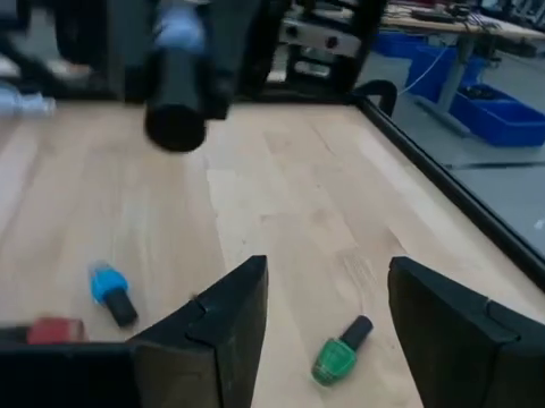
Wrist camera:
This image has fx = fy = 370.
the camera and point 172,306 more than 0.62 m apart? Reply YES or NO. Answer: NO
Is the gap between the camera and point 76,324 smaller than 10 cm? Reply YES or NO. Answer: NO
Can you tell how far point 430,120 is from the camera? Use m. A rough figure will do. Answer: 2.94 m
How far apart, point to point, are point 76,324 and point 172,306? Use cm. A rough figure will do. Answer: 7 cm
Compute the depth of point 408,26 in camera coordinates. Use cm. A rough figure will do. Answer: 214 cm
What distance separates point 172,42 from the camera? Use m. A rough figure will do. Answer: 0.10 m
